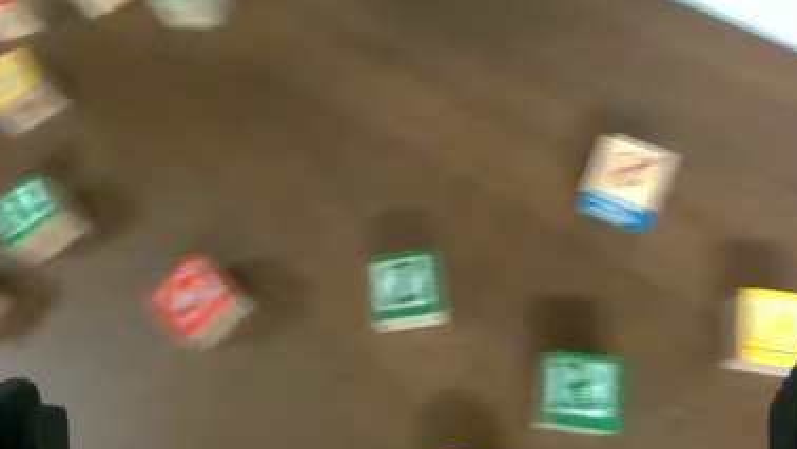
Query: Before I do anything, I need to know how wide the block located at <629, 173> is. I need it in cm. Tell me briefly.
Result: 3.7 cm or so.
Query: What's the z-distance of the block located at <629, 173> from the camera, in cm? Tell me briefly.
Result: 31.4 cm or so.
